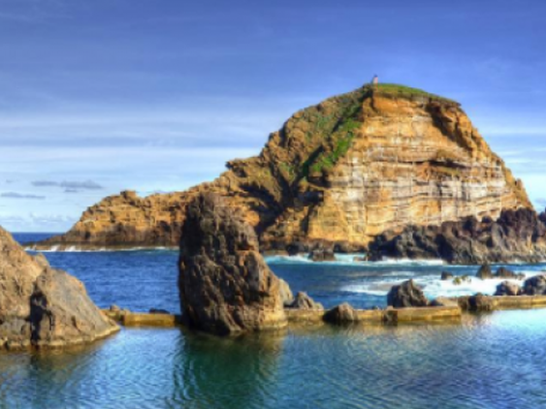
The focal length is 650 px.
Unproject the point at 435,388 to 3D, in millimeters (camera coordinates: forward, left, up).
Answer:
(19527, -4909, -5542)

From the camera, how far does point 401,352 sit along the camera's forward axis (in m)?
24.9

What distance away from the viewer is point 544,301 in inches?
1581

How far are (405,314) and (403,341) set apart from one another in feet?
18.5

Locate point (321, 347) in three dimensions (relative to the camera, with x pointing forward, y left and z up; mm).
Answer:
(25854, -1940, -5732)

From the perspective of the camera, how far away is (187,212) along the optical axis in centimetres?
3064

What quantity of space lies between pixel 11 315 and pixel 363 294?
31.0 metres

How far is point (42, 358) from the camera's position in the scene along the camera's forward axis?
74.7ft

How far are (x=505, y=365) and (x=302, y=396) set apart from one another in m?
8.44

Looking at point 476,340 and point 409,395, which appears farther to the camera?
point 476,340

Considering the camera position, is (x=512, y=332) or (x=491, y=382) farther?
(x=512, y=332)

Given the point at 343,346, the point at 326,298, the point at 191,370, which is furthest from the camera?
the point at 326,298

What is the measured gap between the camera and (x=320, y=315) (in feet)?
106

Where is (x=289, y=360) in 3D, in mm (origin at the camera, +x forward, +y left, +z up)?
(23527, -600, -5682)

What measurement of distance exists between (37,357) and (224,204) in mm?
11225

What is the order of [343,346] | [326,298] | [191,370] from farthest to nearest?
[326,298]
[343,346]
[191,370]

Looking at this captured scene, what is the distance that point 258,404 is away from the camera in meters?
18.0

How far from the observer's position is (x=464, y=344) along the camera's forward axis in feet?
87.1

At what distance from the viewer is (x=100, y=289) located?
55.9 m

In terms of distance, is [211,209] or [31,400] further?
[211,209]

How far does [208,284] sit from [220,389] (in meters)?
9.29

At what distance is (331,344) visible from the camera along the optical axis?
1042 inches

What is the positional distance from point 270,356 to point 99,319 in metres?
8.02
